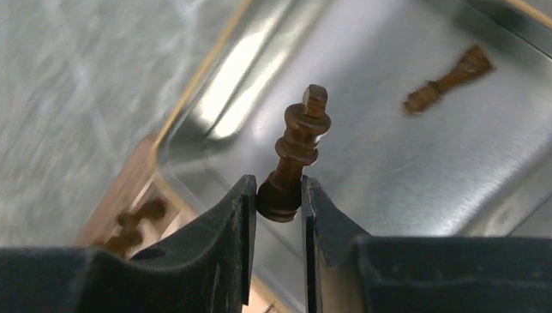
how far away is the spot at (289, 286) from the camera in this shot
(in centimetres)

22.6

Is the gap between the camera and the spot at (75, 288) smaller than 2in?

yes

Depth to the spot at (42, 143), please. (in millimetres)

350

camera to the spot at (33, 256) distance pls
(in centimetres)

3.6

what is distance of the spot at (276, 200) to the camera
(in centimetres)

14.1

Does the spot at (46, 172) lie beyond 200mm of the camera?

yes

